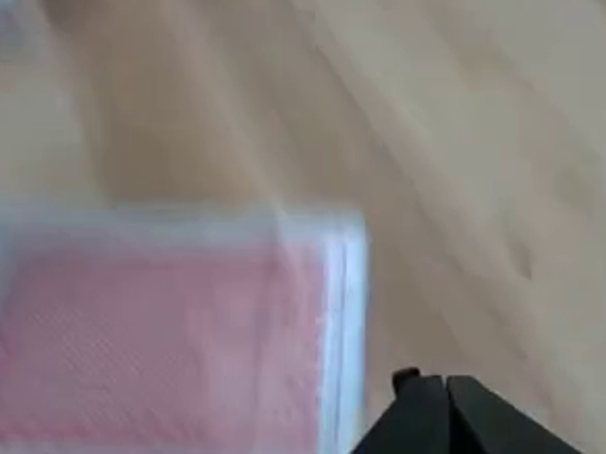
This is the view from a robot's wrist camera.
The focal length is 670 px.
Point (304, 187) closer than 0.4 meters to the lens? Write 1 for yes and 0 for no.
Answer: 1
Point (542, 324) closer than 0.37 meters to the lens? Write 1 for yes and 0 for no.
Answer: 1
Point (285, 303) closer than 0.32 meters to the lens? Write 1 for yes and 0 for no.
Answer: 1
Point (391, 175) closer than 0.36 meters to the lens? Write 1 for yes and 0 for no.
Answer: 1
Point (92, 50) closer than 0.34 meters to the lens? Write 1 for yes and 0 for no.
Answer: 1
